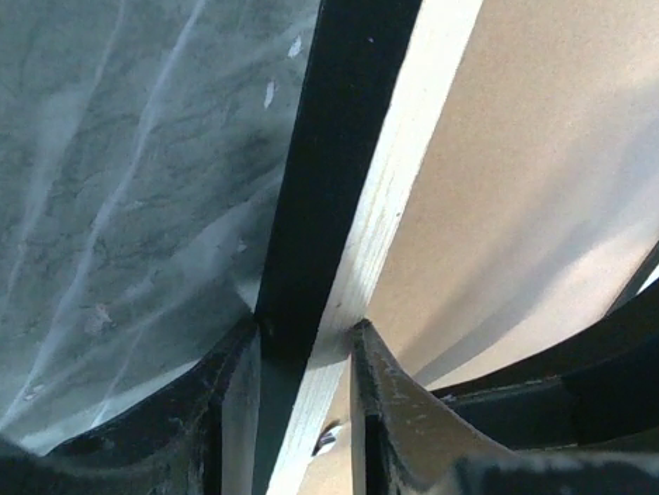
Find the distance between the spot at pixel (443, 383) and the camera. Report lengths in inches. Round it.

10 inches

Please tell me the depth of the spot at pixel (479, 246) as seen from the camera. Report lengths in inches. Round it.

8 inches

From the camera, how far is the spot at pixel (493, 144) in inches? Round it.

6 inches

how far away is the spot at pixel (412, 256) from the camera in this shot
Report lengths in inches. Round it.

7 inches

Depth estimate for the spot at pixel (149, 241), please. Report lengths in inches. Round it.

4 inches

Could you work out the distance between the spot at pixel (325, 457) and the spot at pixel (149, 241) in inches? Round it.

5 inches

